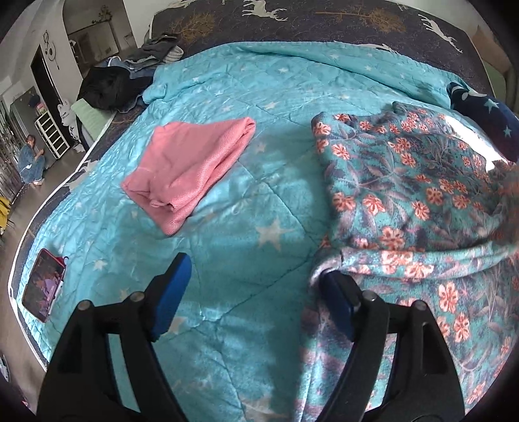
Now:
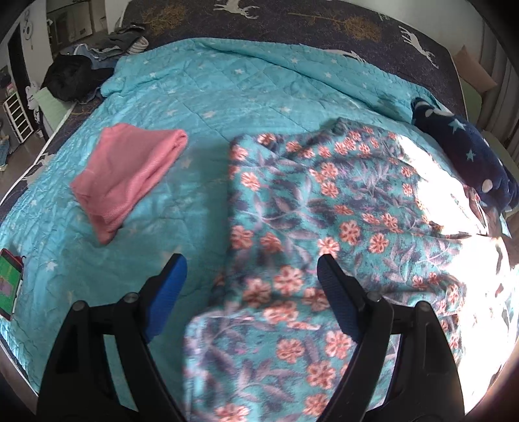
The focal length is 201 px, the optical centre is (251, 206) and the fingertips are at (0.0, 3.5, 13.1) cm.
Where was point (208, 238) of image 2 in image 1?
[310, 207]
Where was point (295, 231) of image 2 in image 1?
[393, 192]
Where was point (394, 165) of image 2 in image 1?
[451, 139]
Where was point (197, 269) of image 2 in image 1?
[302, 238]
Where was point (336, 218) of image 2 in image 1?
[420, 185]
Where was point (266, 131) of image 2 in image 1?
[338, 113]
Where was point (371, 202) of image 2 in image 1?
[442, 170]
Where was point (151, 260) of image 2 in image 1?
[242, 238]
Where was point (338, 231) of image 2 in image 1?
[424, 196]
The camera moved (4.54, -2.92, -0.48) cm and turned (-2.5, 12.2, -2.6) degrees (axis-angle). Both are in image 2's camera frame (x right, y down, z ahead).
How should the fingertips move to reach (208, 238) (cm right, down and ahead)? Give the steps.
Same point in image 1: (310, 207)
Lens distortion: small
With the camera's turn undone = (310, 207) rotated by (2.5, -12.2, 2.6) degrees = (266, 200)
Shift in x = 266 − 208 = 58 px
Pixels from centre = 266 − 251 = 15 px
Depth = (focal length × move right − pixels from centre × move ahead) ÷ shift = (201 × 4.54 − 15 × (-0.48)) ÷ 58 = (912.54 − (-7.2)) ÷ 58 = 919.74 ÷ 58 = 15.9 cm
Right of the camera = (x − centre x) × depth ÷ focal length = (208 − 251) × 15.9 ÷ 201 = -3.4 cm
Down from the camera = (y − centre y) × depth ÷ focal length = (238 − 206) × 15.9 ÷ 201 = 2.5 cm
From the fingertips = (right, down, depth) − fingertips = (-3.4, 2.5, 15.9) − (0.0, 3.5, 13.1) = (-3.4, -1.0, 2.8) cm
Between the fingers? no
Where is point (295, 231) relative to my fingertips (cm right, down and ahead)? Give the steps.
Same point in image 1: (393, 192)
Lens distortion: too large to triangulate
Depth by eye ≈ 15.0 cm
Right of the camera ≈ 3.4 cm
Down from the camera ≈ 2.0 cm
From the fingertips = (right, down, depth) − fingertips = (3.4, 2.0, 15.0) − (0.0, 3.5, 13.1) = (3.4, -1.5, 1.9) cm
Between the fingers? no
